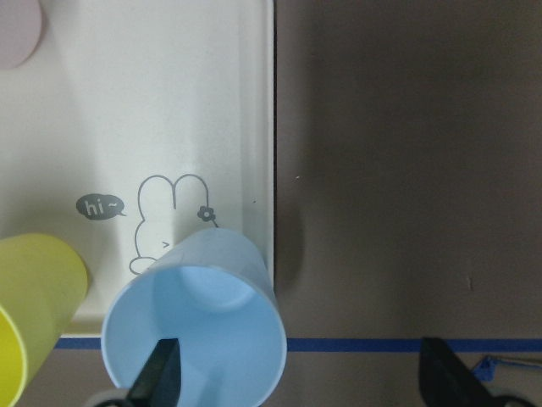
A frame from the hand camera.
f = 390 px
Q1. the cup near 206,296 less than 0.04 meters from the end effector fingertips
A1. No

